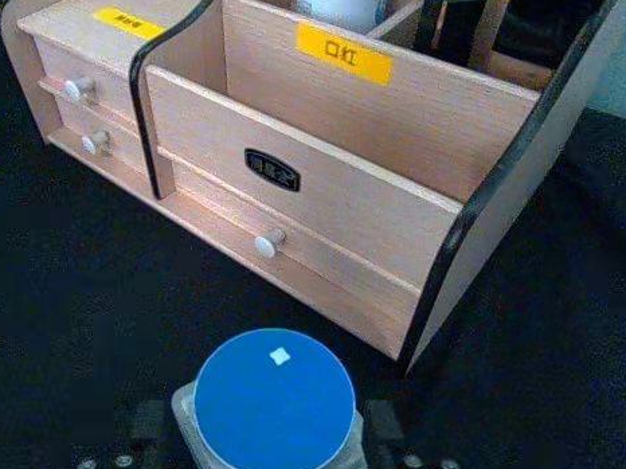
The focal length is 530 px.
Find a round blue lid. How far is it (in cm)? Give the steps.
Location: (274, 391)
Endpoints: (194, 405), (355, 405)
Size in pixels = 355 - 194 = 161 px
True size ~ 5.2 cm
Depth = focal length * true size / size in pixels = 530 * 5.2 / 161 = 17.1 cm
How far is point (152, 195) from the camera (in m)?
0.313
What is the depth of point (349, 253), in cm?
22.9
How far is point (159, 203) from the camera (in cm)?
31.0
